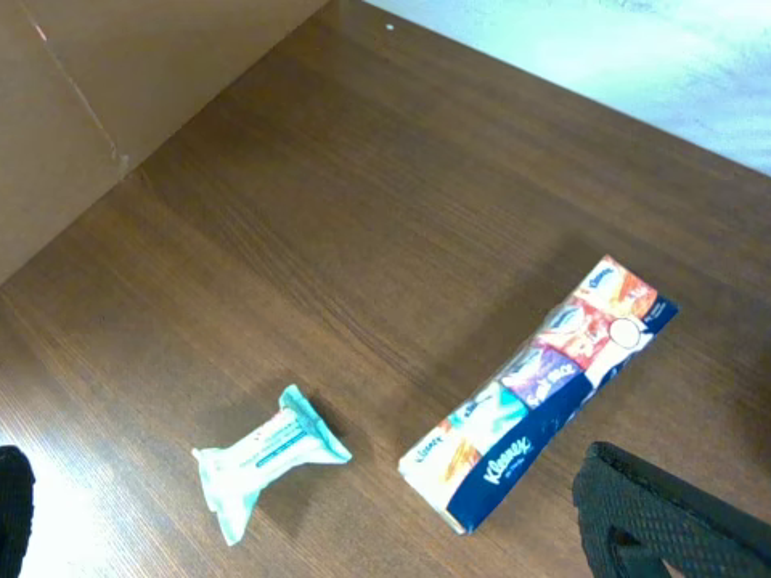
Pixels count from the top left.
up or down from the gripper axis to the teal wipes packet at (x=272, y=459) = Down
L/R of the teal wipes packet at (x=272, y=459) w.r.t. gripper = Left
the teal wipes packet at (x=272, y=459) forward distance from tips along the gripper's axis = 10.0 inches
